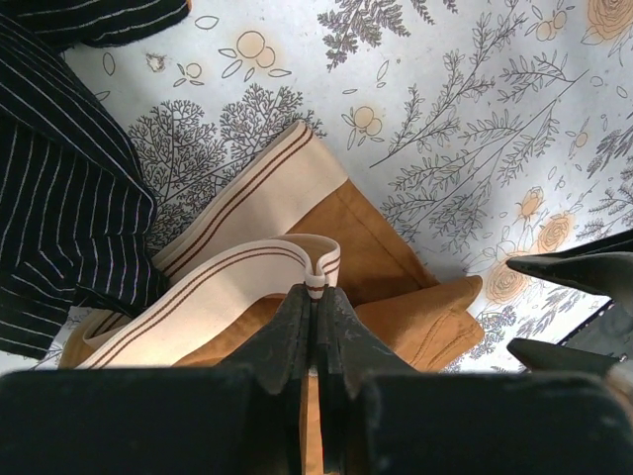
* **the spot at pixel [571, 226] rearward offset from the spot at pixel [484, 157]:** 2.1in
* **the spot at pixel [25, 56] distance from lens:** 4.6in
* **the spot at pixel [218, 325] depth (from camera):** 6.5in
* **the spot at pixel [25, 56] distance from the spot at pixel [543, 239]:** 11.4in
* **estimated depth of the spot at pixel [524, 358]:** 9.2in
* **greater camera distance (the spot at pixel [543, 239], the spot at pixel [119, 23]):** the spot at pixel [543, 239]
